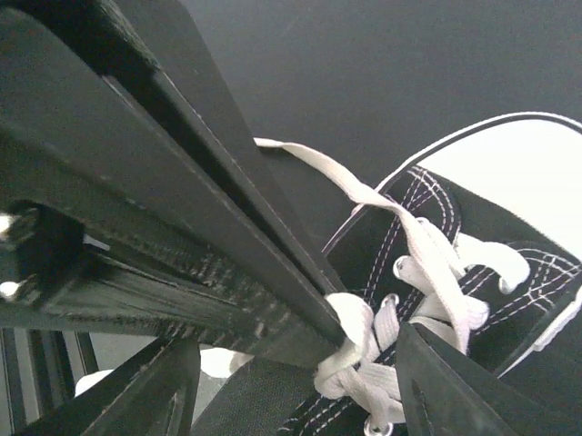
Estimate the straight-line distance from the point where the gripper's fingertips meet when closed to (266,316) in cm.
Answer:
3.1

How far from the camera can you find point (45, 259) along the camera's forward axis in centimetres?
6.9

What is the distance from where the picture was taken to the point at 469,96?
0.665 feet

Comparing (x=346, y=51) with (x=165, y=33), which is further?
(x=346, y=51)

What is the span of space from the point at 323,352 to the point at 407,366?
0.024m

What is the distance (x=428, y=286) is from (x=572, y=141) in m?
0.082

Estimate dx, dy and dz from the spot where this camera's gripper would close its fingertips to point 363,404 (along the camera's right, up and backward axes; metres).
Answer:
(0.019, -0.020, -0.006)

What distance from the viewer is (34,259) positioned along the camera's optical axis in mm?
66

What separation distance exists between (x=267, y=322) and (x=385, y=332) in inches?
2.36

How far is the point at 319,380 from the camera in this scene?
3.77 inches

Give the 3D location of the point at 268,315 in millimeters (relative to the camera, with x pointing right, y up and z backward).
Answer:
(-4, -19, -69)

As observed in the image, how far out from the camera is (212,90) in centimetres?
6.9

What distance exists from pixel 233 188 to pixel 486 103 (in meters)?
0.188

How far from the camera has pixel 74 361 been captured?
0.683ft

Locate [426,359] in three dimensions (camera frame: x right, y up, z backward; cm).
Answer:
(2.9, -2.9, -7.3)

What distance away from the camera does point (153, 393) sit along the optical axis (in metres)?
0.067

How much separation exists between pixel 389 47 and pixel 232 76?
11.5 cm

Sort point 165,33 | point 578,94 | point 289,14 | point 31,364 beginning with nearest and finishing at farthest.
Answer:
point 165,33
point 578,94
point 31,364
point 289,14

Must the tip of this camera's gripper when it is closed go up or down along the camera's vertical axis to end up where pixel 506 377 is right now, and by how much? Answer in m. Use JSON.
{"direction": "down", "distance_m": 0.032}

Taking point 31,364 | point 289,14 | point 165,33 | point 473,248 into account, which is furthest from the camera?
point 289,14

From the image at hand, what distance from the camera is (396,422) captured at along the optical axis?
103 millimetres

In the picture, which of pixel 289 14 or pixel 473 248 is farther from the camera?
pixel 289 14

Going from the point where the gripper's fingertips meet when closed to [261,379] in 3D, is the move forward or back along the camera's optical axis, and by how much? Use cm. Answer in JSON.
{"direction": "forward", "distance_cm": 4.6}

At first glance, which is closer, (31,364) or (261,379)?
(261,379)

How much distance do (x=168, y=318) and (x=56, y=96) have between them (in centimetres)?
4.7

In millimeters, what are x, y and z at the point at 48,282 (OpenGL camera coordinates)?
(-49, -13, -73)

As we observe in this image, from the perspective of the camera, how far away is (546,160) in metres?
0.135
